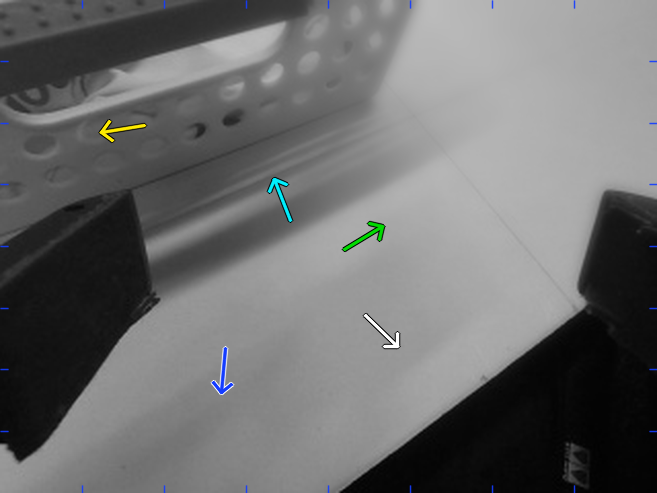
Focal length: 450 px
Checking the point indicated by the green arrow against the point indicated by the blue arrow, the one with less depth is the point indicated by the blue arrow.
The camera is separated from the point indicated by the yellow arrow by 13.5 cm.
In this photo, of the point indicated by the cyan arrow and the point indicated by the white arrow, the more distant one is the point indicated by the cyan arrow.
